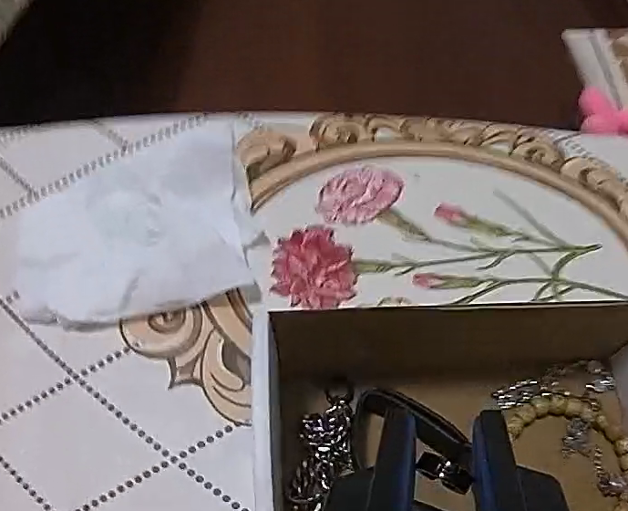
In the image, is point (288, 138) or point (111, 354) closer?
point (111, 354)

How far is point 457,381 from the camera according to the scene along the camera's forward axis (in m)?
0.24

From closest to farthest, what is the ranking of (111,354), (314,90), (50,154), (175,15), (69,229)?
(111,354), (69,229), (50,154), (314,90), (175,15)

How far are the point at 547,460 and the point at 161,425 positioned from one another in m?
0.17

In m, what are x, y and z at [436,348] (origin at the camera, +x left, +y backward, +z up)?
(-0.049, -0.221, -0.038)

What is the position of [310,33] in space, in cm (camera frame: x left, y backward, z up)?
(2.2, -104.2, 43.3)

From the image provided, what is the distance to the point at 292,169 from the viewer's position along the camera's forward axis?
0.31 meters

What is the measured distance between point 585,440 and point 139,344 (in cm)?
21.5

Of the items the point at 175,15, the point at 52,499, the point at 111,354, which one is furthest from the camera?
the point at 175,15

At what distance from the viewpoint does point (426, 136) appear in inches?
12.66

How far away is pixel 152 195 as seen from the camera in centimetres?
28.2

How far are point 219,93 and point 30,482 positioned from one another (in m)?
0.82

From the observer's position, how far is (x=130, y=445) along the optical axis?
23.0 centimetres

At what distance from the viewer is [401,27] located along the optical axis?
1.07 meters

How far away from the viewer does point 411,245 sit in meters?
0.28

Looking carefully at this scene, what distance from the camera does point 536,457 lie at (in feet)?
0.75

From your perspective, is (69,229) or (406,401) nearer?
(406,401)

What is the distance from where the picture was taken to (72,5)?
1072 mm

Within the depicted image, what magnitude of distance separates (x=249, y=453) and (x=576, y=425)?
0.496ft

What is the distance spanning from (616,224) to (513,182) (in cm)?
6.8

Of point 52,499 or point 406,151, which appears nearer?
point 52,499

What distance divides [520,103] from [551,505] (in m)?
1.03

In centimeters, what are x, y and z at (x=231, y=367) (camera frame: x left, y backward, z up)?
(3.9, -25.0, -5.0)
